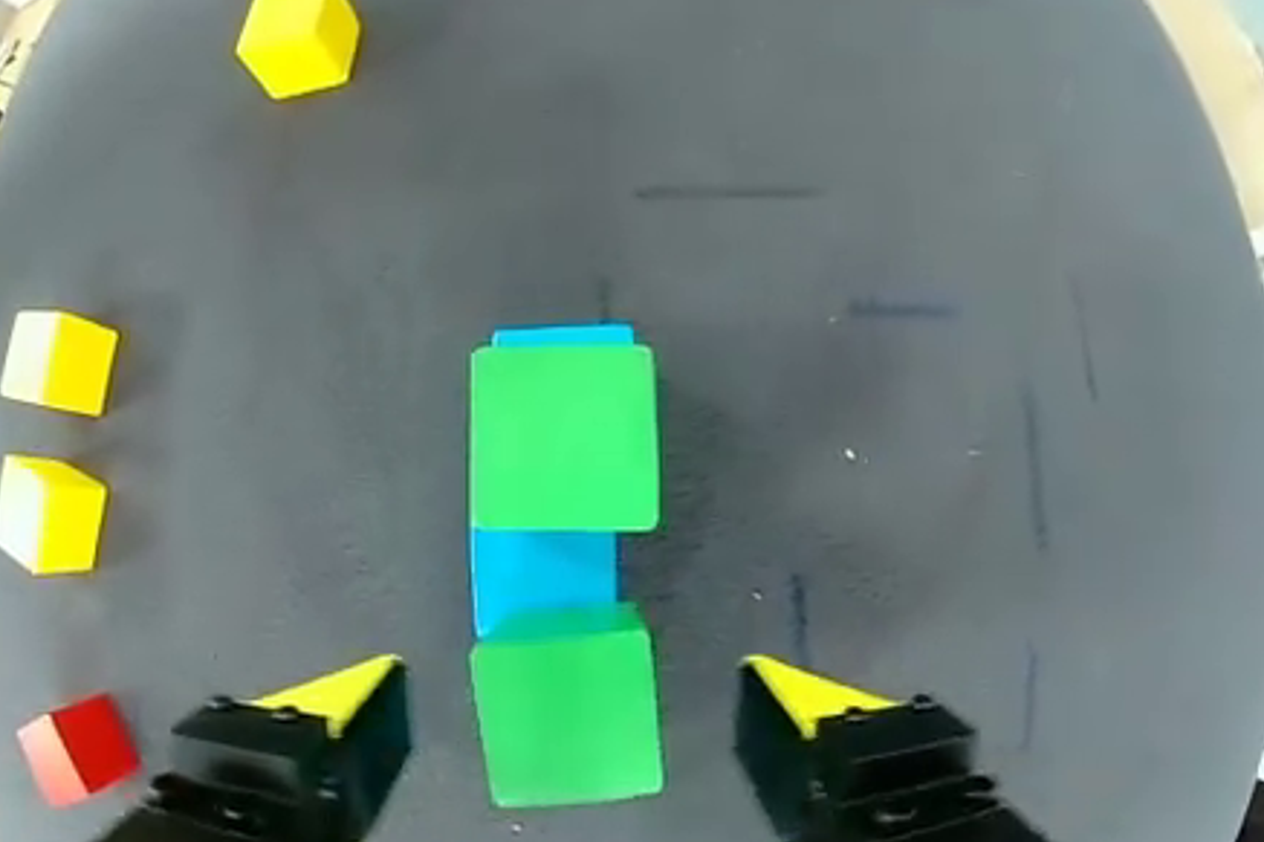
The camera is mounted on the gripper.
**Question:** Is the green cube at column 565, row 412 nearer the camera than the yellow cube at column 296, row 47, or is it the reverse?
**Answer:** The green cube

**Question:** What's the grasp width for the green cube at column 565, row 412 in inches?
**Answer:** 1 inch

